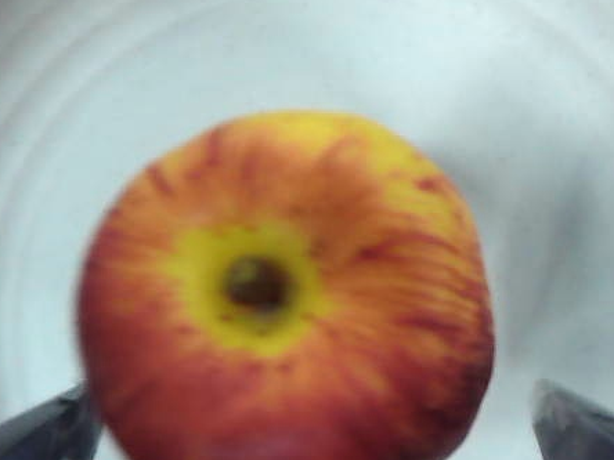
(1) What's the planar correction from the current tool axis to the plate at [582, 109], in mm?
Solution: right: 66 millimeters, then up: 55 millimeters
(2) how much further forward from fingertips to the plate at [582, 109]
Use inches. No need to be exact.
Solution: 2 inches
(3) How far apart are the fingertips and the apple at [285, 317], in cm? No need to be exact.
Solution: 4 centimeters
